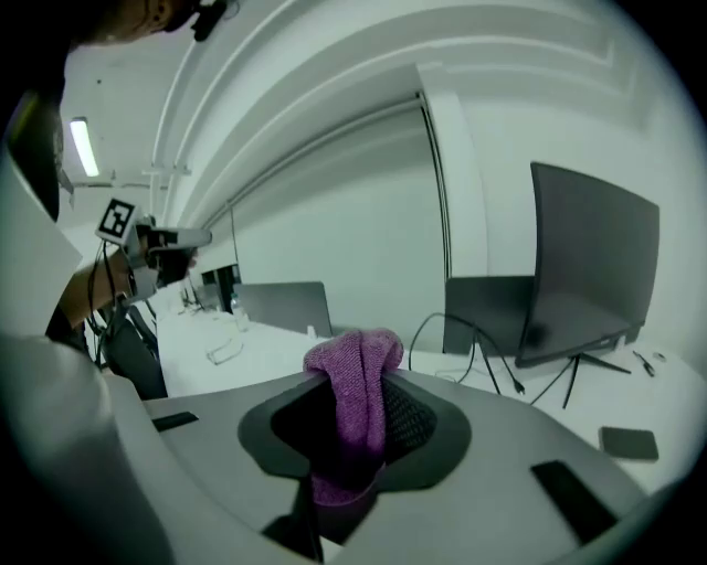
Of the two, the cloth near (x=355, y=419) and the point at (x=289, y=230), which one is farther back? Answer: The point at (x=289, y=230).
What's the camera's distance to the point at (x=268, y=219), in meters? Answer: Roughly 1.114 meters.
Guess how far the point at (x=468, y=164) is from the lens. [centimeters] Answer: Roughly 37.0 centimeters.
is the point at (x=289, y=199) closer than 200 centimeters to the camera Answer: Yes.
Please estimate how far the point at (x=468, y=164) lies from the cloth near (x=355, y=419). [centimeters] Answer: Roughly 60.6 centimeters.
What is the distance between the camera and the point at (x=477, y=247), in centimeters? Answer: Roughly 41.2 centimeters.
